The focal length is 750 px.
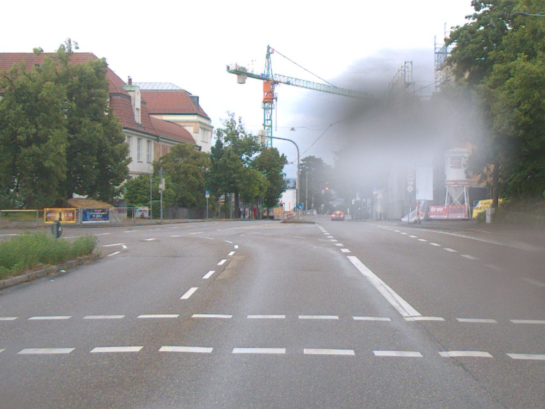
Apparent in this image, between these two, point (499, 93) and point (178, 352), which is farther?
point (499, 93)

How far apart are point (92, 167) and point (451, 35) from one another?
29.4 meters

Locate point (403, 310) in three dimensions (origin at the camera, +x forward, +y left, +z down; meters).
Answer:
(10.45, -1.85, 1.42)

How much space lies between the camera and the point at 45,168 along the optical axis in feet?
169

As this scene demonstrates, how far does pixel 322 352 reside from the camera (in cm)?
748

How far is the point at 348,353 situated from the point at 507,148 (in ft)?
111

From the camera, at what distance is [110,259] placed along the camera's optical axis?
64.2 feet

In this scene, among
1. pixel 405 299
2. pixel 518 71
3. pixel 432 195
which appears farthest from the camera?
pixel 432 195

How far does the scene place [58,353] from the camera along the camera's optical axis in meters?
7.51

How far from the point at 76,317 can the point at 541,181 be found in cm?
3667

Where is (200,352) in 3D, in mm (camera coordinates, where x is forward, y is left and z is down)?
(7419, 705, 1383)

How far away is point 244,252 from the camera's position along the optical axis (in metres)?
21.5

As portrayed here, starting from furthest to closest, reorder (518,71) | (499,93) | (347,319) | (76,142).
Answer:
(76,142) → (499,93) → (518,71) → (347,319)

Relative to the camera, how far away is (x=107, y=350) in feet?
24.7

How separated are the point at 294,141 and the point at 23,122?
18.4 m

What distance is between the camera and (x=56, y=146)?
165 ft

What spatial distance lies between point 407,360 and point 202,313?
3.48 metres

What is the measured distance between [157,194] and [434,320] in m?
59.9

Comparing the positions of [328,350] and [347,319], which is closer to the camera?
[328,350]

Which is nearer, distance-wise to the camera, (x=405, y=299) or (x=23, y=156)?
(x=405, y=299)

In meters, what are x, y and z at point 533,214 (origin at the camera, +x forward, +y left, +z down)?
(41.10, -14.64, 0.54)

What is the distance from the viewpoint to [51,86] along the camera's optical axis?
5083 centimetres

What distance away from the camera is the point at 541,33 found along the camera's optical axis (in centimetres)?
4223
